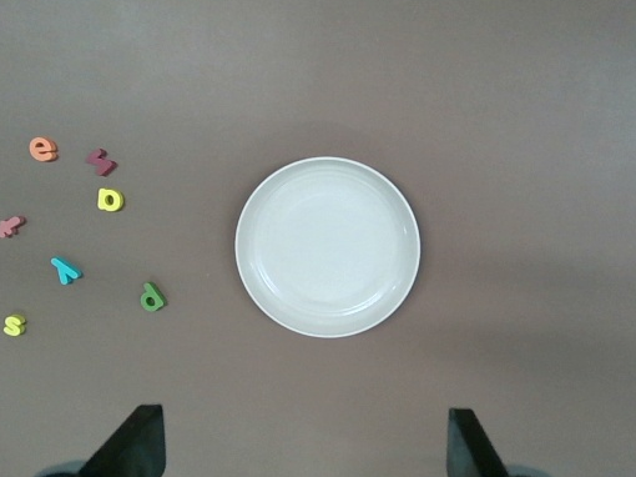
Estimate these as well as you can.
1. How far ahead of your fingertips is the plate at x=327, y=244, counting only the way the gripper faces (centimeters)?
37.7
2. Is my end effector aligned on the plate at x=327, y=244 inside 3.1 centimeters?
Yes
